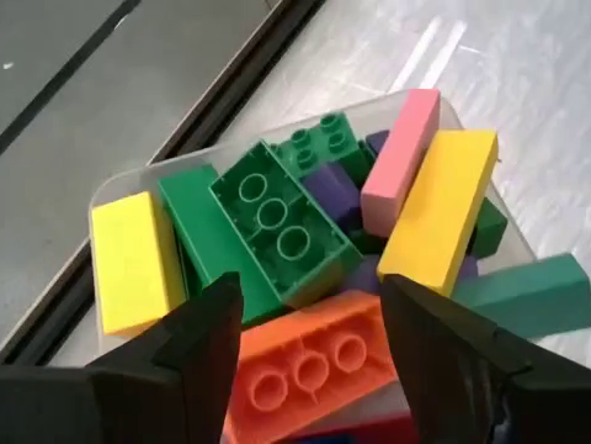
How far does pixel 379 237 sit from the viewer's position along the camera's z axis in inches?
6.58

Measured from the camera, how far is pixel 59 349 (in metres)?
0.226

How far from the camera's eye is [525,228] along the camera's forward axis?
24.1cm

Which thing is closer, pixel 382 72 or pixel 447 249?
pixel 447 249

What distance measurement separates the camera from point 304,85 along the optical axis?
0.961 feet

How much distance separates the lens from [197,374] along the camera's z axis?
2.65 inches

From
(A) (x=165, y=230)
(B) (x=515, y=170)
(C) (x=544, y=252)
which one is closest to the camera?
(A) (x=165, y=230)

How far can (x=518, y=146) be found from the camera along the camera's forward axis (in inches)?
10.29

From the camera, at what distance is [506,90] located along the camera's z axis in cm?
27.8

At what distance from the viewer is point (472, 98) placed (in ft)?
0.913

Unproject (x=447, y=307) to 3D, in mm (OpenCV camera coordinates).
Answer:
(31, 18, 85)

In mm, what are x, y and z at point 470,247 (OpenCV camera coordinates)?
(72, 11, 171)

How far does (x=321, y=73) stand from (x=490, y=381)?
0.270 meters

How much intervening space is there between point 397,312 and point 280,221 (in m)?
0.076

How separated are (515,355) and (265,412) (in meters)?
0.088

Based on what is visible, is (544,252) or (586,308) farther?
(544,252)

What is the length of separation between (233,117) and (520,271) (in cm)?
20.9

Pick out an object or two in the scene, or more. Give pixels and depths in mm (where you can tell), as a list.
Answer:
- pink bar (402,146): 171 mm
- long yellow bar (440,211): 155 mm
- yellow block (133,262): 169 mm
- clear tray (120,191)
- dark green bar (533,296): 140 mm
- orange block (317,358): 134 mm
